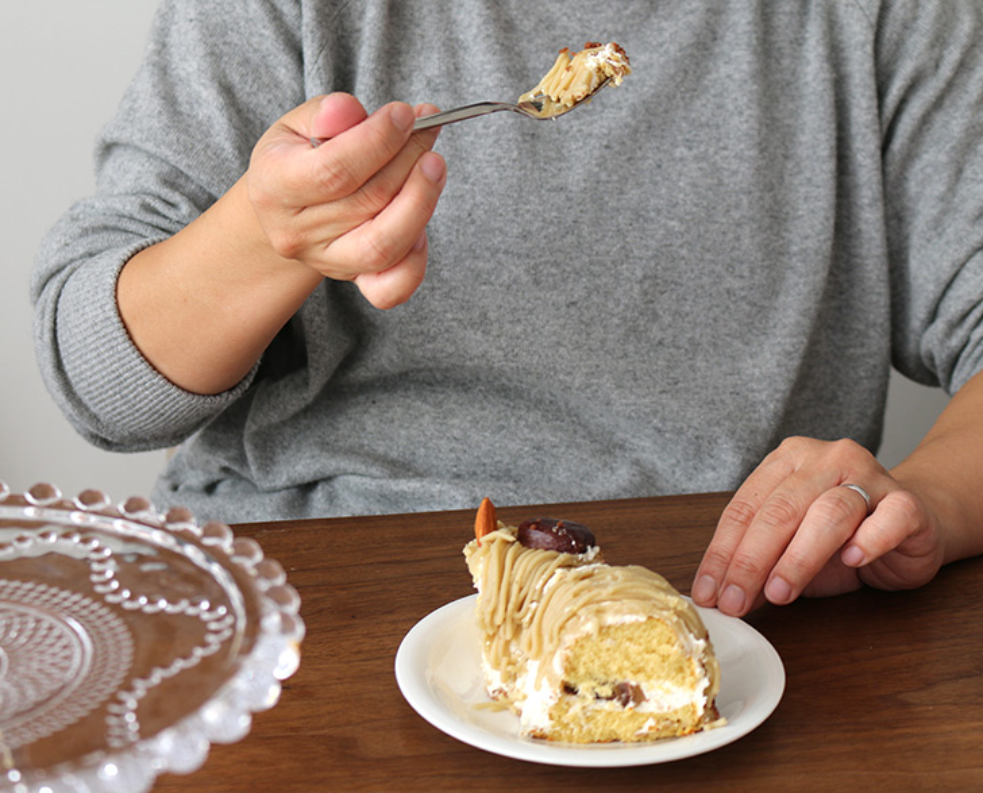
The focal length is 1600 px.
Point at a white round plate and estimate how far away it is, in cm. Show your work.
Location: (496, 732)
Endpoints: (399, 684), (777, 700)
Span in pixels = √((777 - 399)² + (700 - 684)²) = 378 px
Actual span ≈ 15.0 cm
Distance from the camera = focal length · actual span / span in pixels = 1600 · 15.0 / 378 = 63.5 cm
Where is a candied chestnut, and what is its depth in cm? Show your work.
Location: (555, 535)
Endpoints: (517, 531), (596, 541)
Span in pixels = √((596 - 517)² + (541 - 531)²) = 80 px
Actual span ≈ 3.3 cm
Distance from the camera = focal length · actual span / span in pixels = 1600 · 3.3 / 80 = 66.0 cm
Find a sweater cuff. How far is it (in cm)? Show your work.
Location: (124, 368)
Endpoints: (68, 278), (173, 443)
Span in pixels = √((173 - 68)² + (443 - 278)²) = 196 px
Actual span ≈ 10.7 cm
Distance from the camera = focal length · actual span / span in pixels = 1600 · 10.7 / 196 = 87.3 cm
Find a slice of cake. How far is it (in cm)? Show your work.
Location: (586, 636)
Endpoints: (467, 545), (702, 728)
Span in pixels = √((702 - 467)² + (728 - 545)²) = 298 px
Actual span ≈ 11.5 cm
Distance from the camera = focal length · actual span / span in pixels = 1600 · 11.5 / 298 = 61.7 cm
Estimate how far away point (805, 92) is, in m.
1.027
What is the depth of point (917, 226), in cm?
105.5
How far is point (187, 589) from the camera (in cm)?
55.0
